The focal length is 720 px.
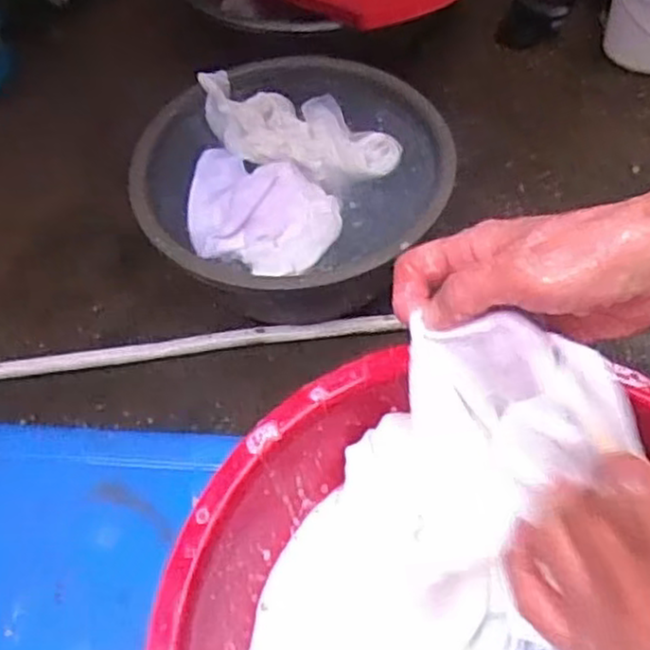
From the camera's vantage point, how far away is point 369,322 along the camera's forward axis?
44.73 inches

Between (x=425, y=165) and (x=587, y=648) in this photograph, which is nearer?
(x=587, y=648)

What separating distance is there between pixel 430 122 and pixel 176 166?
0.417 meters

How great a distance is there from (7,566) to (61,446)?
0.089 m

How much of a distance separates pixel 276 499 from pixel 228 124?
864mm

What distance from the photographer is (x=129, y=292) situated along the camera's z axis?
3.852ft

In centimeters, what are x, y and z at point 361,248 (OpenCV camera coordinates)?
(5.3, -11.1, 104.1)

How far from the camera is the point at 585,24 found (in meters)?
1.462

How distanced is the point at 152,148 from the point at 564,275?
0.958 metres

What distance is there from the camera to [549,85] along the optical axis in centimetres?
142.7

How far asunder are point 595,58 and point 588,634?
144.5 cm

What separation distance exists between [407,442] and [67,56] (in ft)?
4.165

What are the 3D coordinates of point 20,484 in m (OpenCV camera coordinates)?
(-0.223, 0.117, 0.536)

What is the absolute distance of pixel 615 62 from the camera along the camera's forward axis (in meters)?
1.464

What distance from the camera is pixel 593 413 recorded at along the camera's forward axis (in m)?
0.326

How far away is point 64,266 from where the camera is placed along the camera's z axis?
121.1cm

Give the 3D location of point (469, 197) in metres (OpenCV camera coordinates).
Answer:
(0.259, -0.229, 1.289)

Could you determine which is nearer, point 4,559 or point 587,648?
point 587,648

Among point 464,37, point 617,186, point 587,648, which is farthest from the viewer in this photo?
point 464,37

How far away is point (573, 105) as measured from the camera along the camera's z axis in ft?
4.536

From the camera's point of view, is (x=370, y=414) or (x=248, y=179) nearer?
(x=370, y=414)

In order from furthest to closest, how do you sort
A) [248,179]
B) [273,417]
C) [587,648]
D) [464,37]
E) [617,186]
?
1. [464,37]
2. [617,186]
3. [248,179]
4. [273,417]
5. [587,648]

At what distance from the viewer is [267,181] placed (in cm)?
106.6
